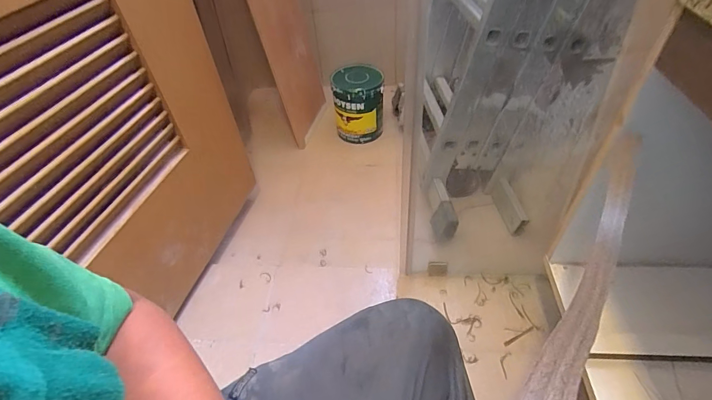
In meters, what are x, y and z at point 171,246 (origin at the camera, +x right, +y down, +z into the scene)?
(-0.398, 0.101, 0.809)

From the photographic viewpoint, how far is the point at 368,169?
4.030ft

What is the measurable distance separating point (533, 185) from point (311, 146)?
0.72 meters

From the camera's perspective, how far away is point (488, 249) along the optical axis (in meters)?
0.94

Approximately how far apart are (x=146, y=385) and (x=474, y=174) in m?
0.91

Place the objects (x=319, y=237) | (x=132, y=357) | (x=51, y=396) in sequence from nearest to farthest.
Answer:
(x=51, y=396), (x=132, y=357), (x=319, y=237)

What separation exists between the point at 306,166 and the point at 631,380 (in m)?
0.99

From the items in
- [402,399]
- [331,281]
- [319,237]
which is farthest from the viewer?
[319,237]

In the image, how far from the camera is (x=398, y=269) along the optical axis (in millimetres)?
921

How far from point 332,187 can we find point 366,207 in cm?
14.7

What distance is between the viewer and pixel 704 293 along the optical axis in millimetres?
661

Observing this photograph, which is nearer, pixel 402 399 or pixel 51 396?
pixel 51 396

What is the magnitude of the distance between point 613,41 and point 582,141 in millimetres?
158

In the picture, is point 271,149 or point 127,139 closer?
point 127,139

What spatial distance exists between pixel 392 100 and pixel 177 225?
2.802 feet

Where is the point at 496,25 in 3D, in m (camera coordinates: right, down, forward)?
(0.282, -0.350, 0.754)

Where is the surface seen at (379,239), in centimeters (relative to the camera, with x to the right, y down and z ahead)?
(6.2, 10.4, 99.4)

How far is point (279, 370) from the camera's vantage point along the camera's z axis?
1.344 ft

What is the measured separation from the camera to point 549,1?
72.4 cm

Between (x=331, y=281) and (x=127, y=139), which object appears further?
(x=331, y=281)

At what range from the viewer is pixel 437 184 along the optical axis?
3.361 ft

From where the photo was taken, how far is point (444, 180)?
3.341 feet

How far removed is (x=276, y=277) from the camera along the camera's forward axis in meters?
0.93
